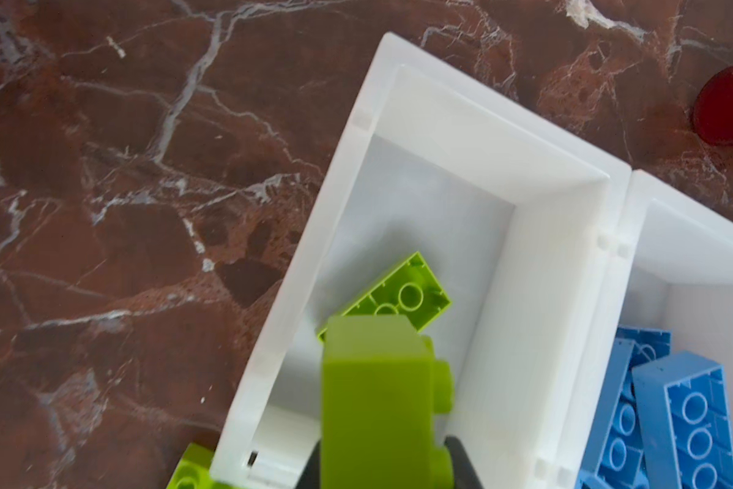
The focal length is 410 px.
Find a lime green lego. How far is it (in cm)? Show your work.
Position in the image: (385, 470)
Opposite edges: (320, 456), (449, 456)
Apparent size = 449 - 320 = 129 px
Actual size ≈ 2.3 cm
Depth = focal length × actual size / apparent size = 410 × 2.3 / 129 = 7.3 cm
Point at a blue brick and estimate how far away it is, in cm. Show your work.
Position in the image: (679, 384)
Opposite edges: (643, 444), (730, 432)
Apparent size = √((730 - 643)² + (444 - 432)²) = 88 px
Actual size ≈ 3.9 cm
Depth = focal length × actual size / apparent size = 410 × 3.9 / 88 = 18.2 cm
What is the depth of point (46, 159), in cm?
19.7
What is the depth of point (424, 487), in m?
0.072
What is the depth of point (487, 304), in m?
0.238
